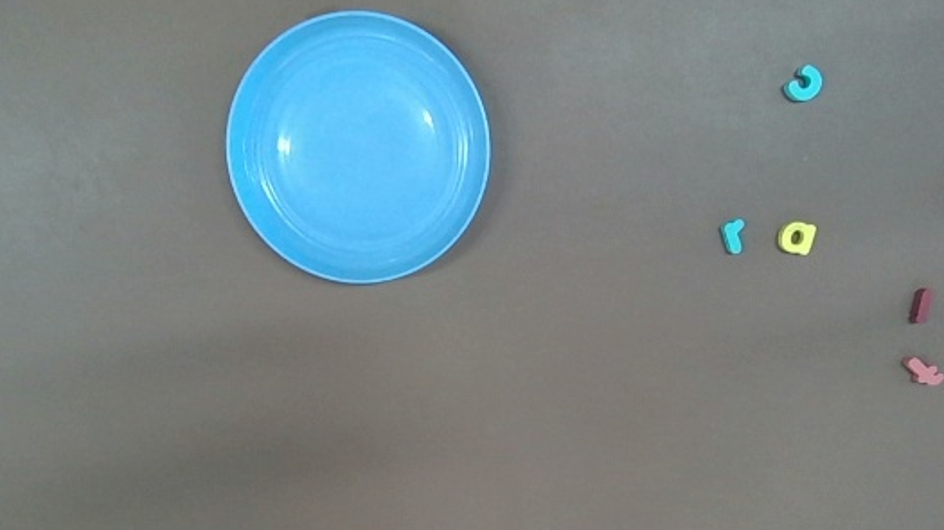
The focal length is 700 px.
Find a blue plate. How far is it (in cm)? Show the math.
Position in the image: (356, 121)
Edges: (357, 11), (357, 282)
Size in the image = 282 - 11 = 271 px
True size ≈ 19.9 cm
Depth = focal length · true size / size in the image = 700 · 19.9 / 271 = 51.4 cm
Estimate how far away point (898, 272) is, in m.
0.559
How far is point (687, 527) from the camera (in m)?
0.610
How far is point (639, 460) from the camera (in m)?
0.596
